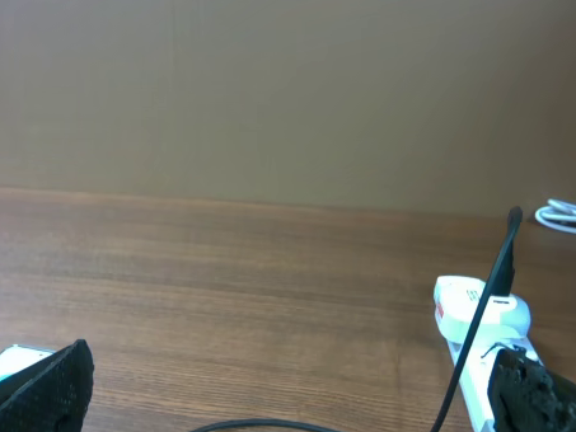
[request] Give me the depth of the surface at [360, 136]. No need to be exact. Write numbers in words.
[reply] twenty-three inches
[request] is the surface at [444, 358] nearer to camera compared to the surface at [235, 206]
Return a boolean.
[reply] true
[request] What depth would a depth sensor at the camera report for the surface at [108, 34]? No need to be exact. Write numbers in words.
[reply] twenty-two inches
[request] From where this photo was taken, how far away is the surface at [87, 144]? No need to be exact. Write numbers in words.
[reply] twenty-five inches
